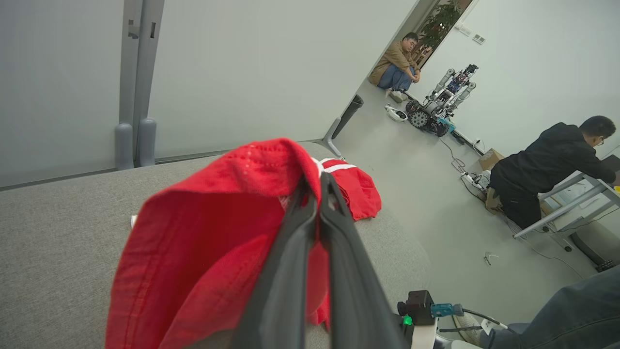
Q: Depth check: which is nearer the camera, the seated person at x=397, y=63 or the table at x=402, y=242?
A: That would be the table.
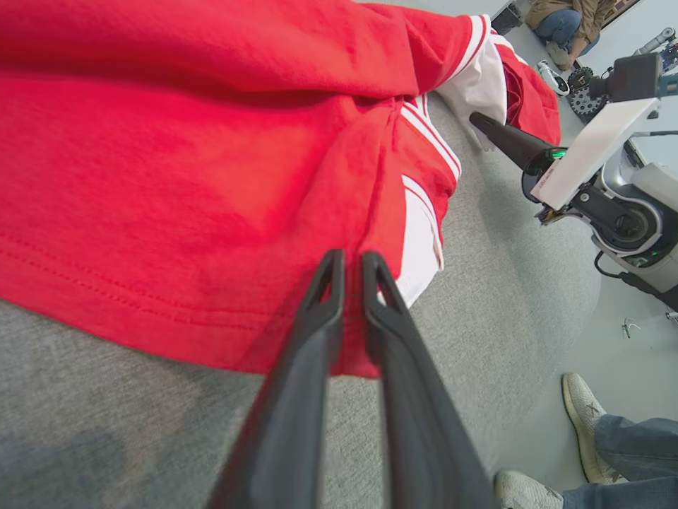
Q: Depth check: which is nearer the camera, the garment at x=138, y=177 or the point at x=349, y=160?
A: That would be the garment at x=138, y=177.
